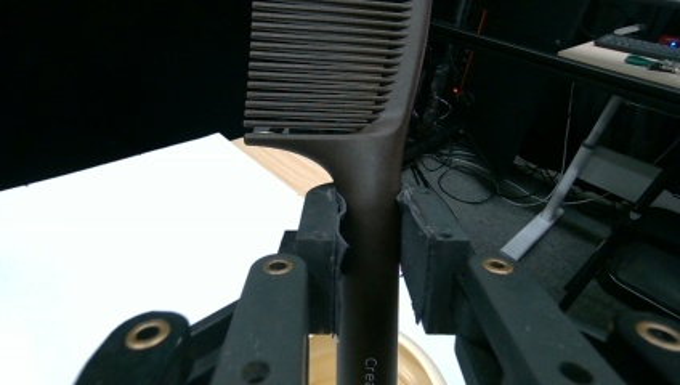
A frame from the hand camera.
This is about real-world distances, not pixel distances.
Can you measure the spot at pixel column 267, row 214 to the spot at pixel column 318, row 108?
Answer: approximately 33 centimeters
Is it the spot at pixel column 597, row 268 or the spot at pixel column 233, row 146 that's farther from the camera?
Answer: the spot at pixel column 597, row 268
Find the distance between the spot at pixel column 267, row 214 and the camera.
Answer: approximately 41 centimeters
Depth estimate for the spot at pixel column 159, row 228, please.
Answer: approximately 37 centimeters
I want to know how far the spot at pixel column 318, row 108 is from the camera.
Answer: approximately 10 centimeters
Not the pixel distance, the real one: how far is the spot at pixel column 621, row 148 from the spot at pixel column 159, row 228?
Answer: approximately 151 centimeters
